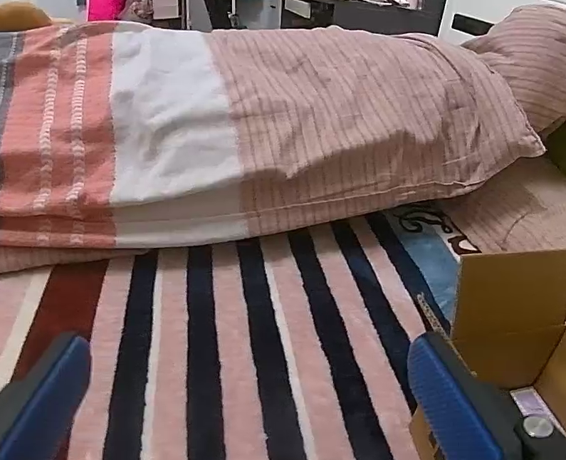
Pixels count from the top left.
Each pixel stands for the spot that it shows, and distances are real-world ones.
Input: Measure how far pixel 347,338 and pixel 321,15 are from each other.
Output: 1375 millimeters
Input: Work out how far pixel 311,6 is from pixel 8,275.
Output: 1548 millimeters
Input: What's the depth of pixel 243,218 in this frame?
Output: 549 millimeters
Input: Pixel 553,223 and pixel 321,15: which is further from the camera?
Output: pixel 321,15
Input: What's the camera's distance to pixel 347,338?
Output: 460 millimeters
